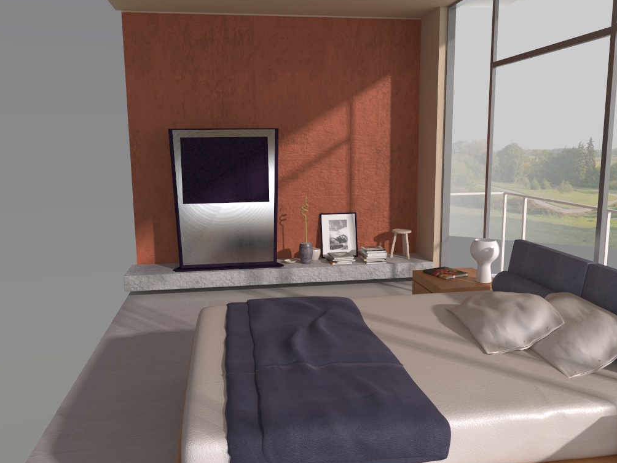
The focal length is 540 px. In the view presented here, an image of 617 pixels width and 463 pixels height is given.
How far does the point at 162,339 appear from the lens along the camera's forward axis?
4762 mm

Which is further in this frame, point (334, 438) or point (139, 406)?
point (139, 406)

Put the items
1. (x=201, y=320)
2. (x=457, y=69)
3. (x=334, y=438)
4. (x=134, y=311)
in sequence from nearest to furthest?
(x=334, y=438) < (x=201, y=320) < (x=134, y=311) < (x=457, y=69)

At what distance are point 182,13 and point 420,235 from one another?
3862 millimetres

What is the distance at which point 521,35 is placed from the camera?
21.1m

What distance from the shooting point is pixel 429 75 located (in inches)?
252

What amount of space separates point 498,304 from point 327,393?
1343mm

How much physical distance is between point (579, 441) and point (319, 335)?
4.41 ft

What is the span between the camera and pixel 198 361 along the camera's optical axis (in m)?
2.83

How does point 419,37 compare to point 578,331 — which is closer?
point 578,331

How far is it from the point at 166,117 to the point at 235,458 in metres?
4.96

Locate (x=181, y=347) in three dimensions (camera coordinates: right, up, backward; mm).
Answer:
(-1064, -974, -4567)

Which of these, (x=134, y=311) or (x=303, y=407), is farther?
(x=134, y=311)

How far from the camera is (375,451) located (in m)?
2.13

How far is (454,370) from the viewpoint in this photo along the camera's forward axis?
2.68m

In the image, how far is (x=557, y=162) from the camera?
21.1 metres

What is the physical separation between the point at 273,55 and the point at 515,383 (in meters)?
4.95

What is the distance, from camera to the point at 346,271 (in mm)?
6338

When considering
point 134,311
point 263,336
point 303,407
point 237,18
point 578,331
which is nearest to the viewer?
point 303,407

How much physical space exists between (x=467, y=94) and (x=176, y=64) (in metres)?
18.4

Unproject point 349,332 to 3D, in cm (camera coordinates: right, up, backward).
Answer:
(24, -59, -315)

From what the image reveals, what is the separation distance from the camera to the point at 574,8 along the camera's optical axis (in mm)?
20040

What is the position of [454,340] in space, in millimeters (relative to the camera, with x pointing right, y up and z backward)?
(827, -617, -3088)
